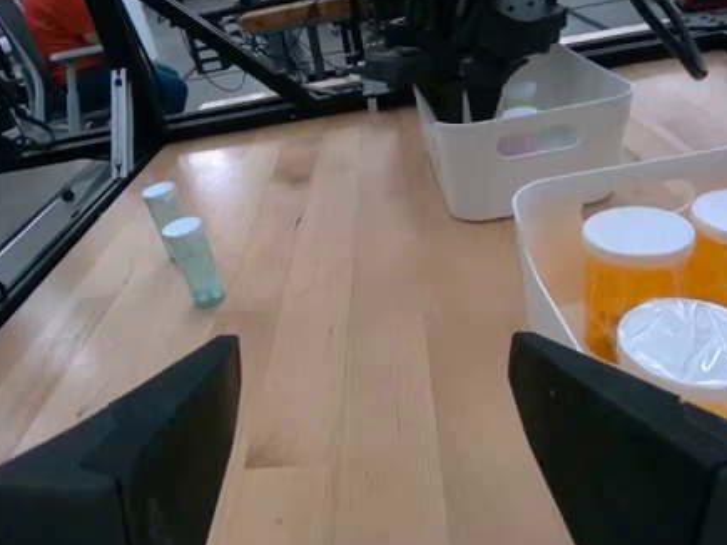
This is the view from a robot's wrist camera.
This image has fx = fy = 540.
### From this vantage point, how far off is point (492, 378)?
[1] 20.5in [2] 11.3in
2

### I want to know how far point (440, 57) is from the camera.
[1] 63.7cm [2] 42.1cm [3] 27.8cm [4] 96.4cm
2

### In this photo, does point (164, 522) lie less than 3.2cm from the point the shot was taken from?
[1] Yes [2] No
2

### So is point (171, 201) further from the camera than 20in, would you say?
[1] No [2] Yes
1

